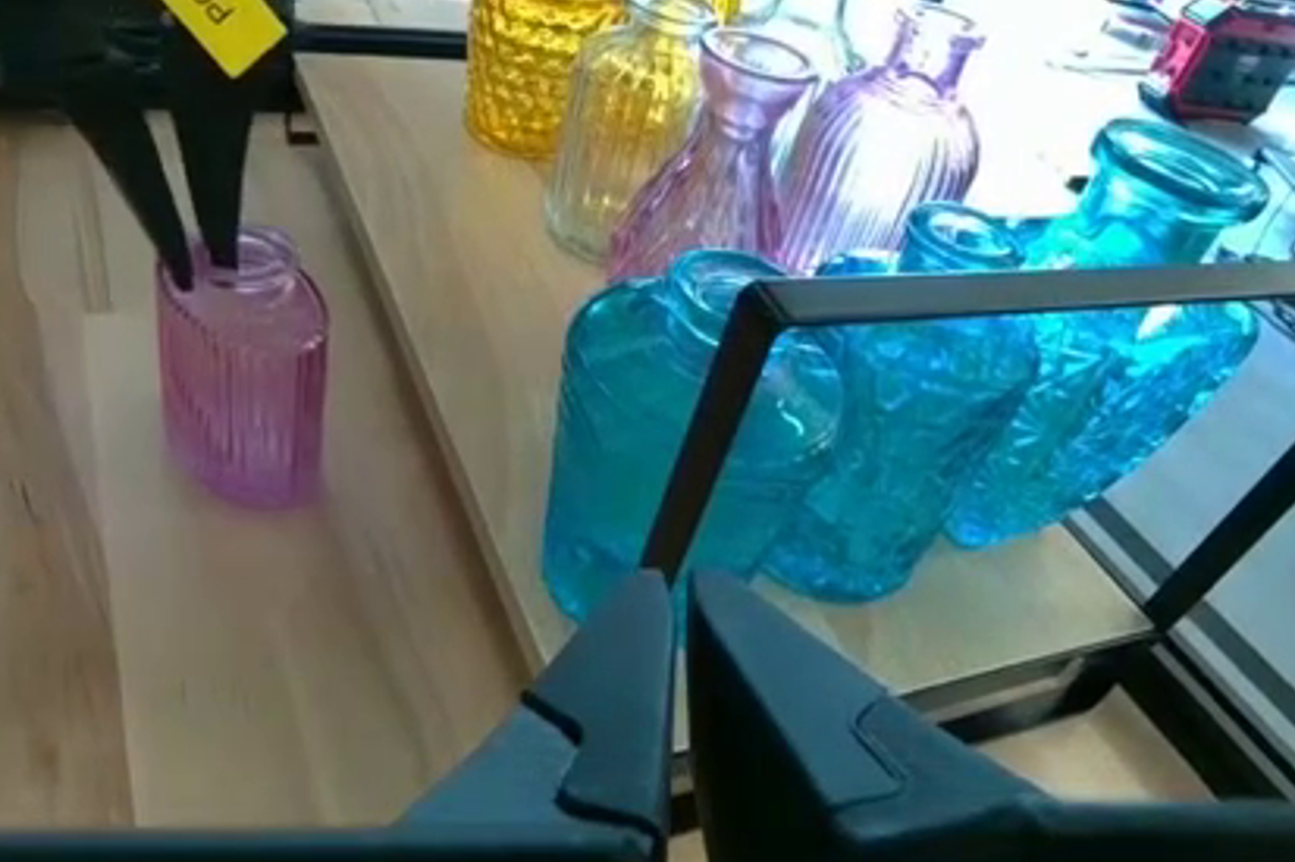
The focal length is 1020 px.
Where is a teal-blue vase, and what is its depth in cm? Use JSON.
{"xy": [1136, 362], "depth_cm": 26.8}
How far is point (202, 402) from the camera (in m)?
0.315
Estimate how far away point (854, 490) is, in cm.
27.2
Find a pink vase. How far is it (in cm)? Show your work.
Position in the image: (243, 330)
Edges: (243, 230), (243, 503)
Apparent span = 503 − 230 = 273 px
Real span ≈ 8.8 cm
Depth = focal length × real span / apparent span = 1020 × 8.8 / 273 = 32.9 cm
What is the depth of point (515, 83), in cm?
45.2
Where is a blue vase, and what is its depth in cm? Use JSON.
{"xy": [647, 324], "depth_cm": 23.3}
